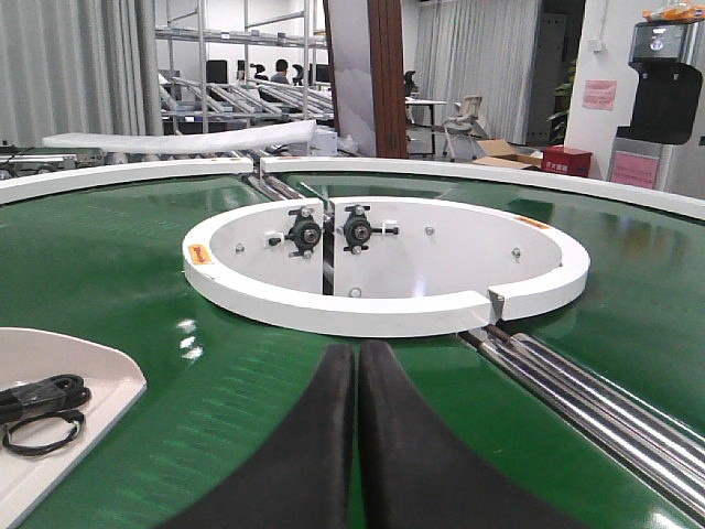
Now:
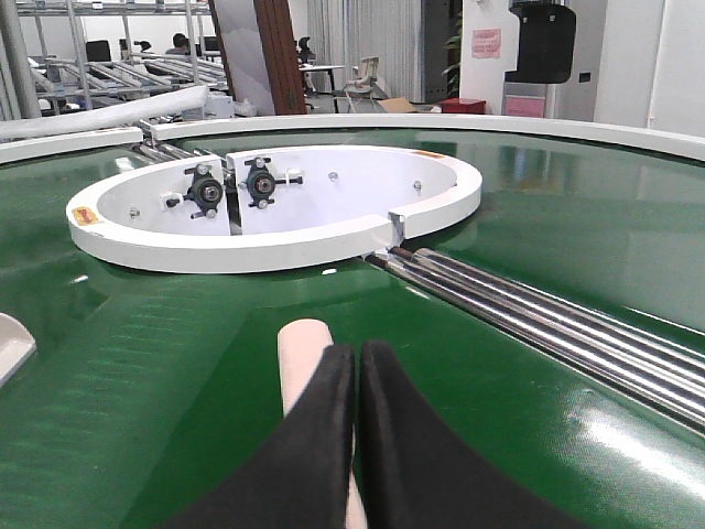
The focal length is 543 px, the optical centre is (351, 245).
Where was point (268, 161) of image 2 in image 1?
[367, 209]
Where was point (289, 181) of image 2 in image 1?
[385, 230]
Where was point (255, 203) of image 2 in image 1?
[349, 248]
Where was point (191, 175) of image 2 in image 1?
[294, 216]
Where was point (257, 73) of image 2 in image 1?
[363, 112]
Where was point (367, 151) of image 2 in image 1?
[467, 210]
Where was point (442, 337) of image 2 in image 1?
[537, 447]
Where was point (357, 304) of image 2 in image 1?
[449, 390]
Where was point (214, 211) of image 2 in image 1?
[310, 251]
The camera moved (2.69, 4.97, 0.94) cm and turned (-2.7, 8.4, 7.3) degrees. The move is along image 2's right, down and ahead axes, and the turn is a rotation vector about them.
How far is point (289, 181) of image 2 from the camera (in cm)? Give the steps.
Same point in image 1: (385, 230)
Lens distortion: small
With the camera's turn undone = (385, 230) rotated by (2.7, -8.4, -7.3) degrees = (302, 205)
Parallax in y = 205 - 181 = 24 px
Pixels from centre = 205 - 245 = -40 px
Depth = (focal length * move down - pixels from centre * move ahead) / parallax = (543 * 4.97 - (-40) * 0.94) / 24 = (2698.71 - (-37.6)) / 24 = 2736.31 / 24 = 114.0 cm
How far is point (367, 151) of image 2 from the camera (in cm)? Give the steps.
Same point in image 1: (467, 210)
Lens distortion: small
With the camera's turn undone = (467, 210) rotated by (2.7, -8.4, -7.3) degrees = (379, 176)
Parallax in y = 176 - 151 = 25 px
Pixels from centre = 176 - 245 = -69 px
Depth = (focal length * move down - pixels from centre * move ahead) / parallax = (543 * 4.97 - (-69) * 0.94) / 25 = (2698.71 - (-64.86)) / 25 = 2763.57 / 25 = 110.5 cm
